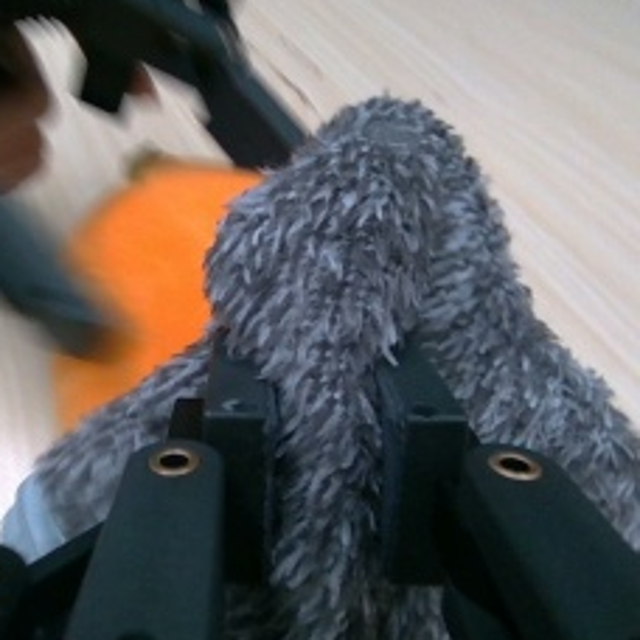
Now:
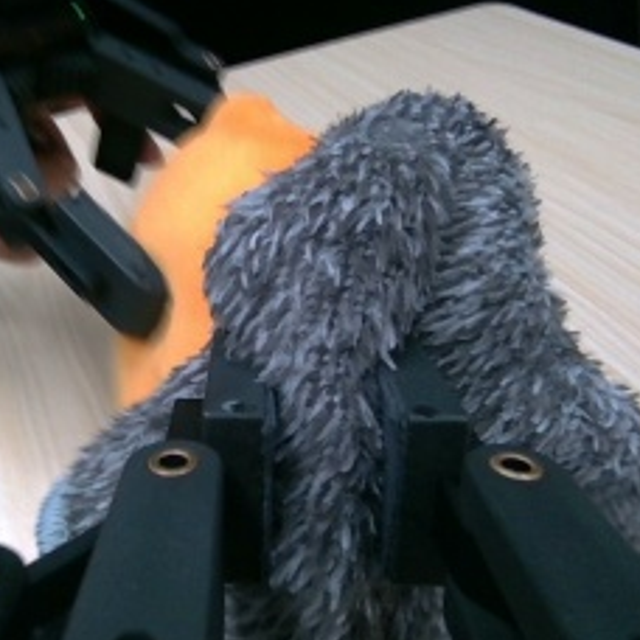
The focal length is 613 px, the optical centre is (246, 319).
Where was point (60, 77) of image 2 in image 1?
moved
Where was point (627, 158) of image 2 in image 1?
[634, 119]
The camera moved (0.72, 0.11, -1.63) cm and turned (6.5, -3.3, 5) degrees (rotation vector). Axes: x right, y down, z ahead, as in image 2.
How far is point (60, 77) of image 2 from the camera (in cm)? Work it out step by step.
Same point in image 1: it moved, so can't triangulate
Depth: about 19.4 cm
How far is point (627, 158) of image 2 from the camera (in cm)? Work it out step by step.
Same point in image 1: (634, 119)
Lens distortion: small
Corrected for the turn = (634, 119) rotated by (-6.5, 3.3, -5) degrees = (655, 153)
Shift in x = 655 - 627 = 28 px
Pixels from centre = 655 - 246 = 409 px
Depth = (focal length * move right - pixels from centre * move ahead) / shift = (613 * 0.72 - 409 * (-1.63)) / 28 = (441.36 - (-666.67)) / 28 = 1108.03 / 28 = 39.6 cm
